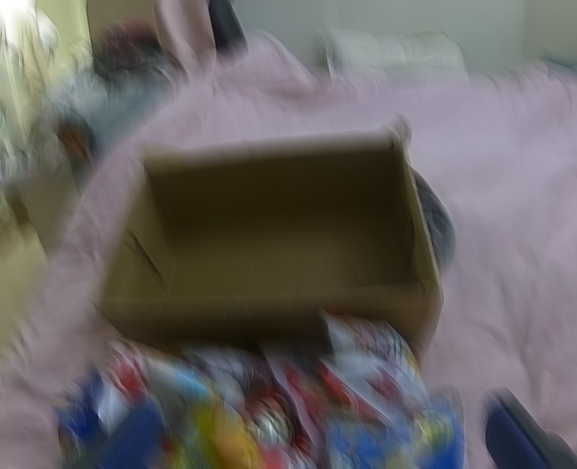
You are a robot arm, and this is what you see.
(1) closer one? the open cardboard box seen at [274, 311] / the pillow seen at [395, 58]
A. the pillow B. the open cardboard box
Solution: B.
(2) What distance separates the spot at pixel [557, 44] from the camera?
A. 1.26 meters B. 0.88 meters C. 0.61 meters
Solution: A.
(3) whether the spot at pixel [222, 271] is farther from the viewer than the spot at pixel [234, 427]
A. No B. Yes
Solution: B.
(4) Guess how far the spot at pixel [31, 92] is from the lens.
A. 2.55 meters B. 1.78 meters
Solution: A.
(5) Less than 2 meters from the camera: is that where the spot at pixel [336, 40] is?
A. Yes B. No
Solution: A.
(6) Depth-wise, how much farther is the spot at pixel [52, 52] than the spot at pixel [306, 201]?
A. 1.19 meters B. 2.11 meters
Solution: B.
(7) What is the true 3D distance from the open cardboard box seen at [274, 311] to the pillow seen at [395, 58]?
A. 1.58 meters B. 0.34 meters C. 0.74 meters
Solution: A.
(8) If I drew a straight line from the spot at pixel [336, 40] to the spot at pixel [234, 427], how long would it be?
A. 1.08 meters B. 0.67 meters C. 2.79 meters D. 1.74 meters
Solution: D.
